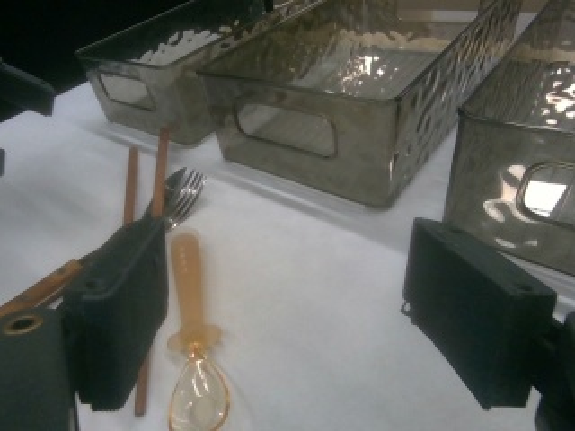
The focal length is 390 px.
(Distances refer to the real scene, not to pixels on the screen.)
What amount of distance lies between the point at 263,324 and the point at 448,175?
6.48 inches

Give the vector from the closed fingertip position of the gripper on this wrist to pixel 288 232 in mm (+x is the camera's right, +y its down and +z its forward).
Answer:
(2, 4, 140)

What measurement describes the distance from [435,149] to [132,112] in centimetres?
27.8

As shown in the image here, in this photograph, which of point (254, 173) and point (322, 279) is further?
point (254, 173)

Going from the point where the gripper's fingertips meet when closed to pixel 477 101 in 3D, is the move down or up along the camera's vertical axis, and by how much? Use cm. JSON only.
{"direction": "up", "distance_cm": 6.3}

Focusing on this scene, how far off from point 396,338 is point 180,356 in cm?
10.7

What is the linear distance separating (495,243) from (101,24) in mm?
615

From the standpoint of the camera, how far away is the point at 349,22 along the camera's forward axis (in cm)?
43.2

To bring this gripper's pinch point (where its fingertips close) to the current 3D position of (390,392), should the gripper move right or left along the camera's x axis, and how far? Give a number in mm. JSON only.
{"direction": "right", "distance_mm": 46}

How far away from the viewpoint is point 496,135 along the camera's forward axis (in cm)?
18.1

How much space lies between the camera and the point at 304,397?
173 mm

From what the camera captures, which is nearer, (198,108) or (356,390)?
(356,390)

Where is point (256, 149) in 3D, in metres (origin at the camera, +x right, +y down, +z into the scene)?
(-0.024, -0.049, 0.293)

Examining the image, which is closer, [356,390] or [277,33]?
[356,390]

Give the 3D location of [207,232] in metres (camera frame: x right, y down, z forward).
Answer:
(-0.055, 0.012, 0.262)

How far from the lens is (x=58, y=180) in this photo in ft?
1.105

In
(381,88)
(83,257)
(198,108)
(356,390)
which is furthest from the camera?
(381,88)

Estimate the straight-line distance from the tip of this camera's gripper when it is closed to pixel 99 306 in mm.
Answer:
57

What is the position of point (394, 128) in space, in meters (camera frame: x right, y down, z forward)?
(0.058, -0.048, 0.219)

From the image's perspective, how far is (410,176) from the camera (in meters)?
0.269

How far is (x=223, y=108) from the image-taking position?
11.19 inches

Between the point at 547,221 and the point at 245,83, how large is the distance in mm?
184

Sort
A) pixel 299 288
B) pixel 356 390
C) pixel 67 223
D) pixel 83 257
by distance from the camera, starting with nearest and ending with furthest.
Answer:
pixel 356 390 < pixel 299 288 < pixel 83 257 < pixel 67 223

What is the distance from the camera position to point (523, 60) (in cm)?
26.9

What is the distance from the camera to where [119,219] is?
0.284m

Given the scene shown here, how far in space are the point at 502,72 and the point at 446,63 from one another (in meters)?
0.034

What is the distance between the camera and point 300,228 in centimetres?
25.4
